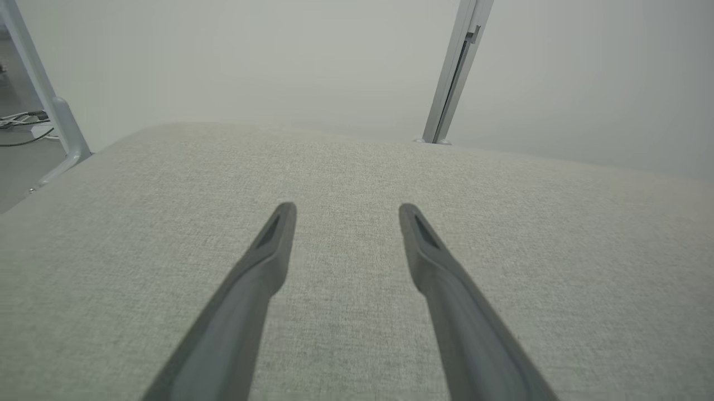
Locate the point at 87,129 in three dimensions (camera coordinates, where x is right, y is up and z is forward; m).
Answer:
(-0.763, 0.182, 0.743)

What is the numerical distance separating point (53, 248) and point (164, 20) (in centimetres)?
59.0

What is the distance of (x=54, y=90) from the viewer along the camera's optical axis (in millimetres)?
672

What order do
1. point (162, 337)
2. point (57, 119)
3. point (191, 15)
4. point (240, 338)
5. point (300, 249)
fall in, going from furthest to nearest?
point (57, 119) > point (191, 15) > point (300, 249) > point (162, 337) > point (240, 338)

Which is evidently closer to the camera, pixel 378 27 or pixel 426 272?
pixel 426 272

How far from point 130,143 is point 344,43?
442 mm

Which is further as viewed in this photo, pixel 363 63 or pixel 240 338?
pixel 363 63

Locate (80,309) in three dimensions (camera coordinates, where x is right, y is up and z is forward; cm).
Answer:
(-16.7, -7.0, 15.6)

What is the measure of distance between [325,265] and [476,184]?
0.199 metres

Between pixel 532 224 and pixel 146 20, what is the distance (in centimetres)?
80.4

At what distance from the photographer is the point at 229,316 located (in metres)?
0.062

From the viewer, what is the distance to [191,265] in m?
0.187

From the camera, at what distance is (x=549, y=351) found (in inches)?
6.33

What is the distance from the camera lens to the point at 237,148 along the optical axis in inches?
13.07

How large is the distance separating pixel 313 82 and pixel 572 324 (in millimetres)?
623

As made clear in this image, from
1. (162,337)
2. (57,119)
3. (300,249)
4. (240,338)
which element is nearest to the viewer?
(240,338)

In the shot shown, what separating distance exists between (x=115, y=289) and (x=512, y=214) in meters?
0.321

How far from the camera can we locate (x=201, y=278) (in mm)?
179

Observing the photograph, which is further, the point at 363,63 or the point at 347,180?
the point at 363,63

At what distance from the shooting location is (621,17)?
0.527 meters

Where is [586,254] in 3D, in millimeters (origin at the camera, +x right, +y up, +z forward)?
(196, -52, 228)

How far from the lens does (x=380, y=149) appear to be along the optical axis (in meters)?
0.370

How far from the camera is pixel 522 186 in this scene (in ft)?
1.020
